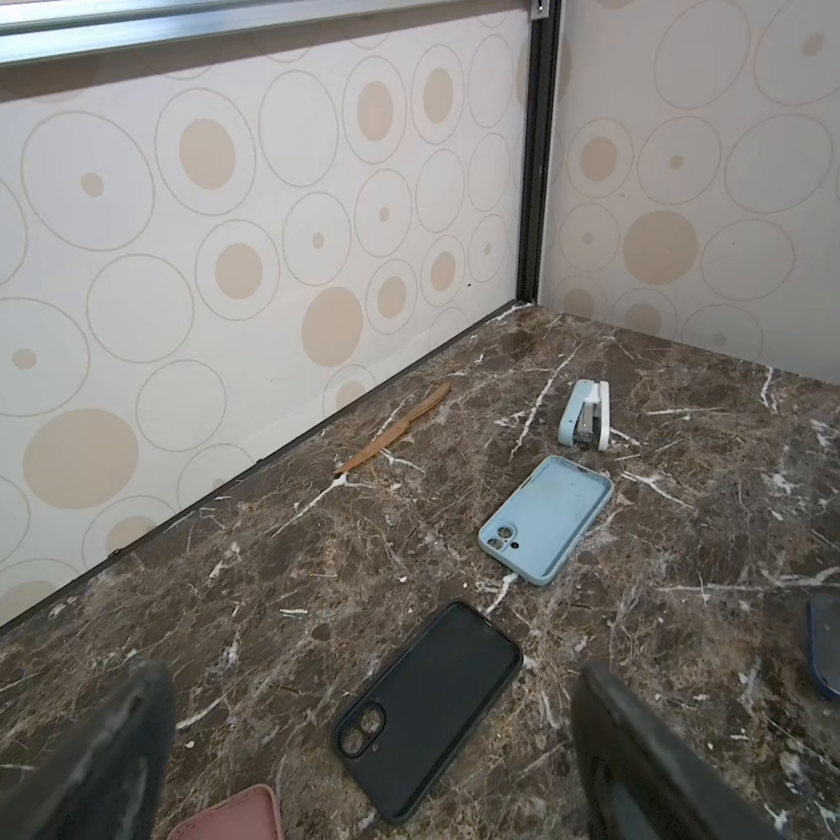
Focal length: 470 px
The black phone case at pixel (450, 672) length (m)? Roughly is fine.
I'd put the black phone case at pixel (450, 672) at 0.15m.
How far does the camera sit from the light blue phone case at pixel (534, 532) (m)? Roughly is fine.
It's roughly 0.46m from the lens.
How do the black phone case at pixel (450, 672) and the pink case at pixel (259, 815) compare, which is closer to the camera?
That's the pink case.
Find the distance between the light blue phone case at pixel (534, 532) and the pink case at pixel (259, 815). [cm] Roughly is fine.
Just about 31cm.
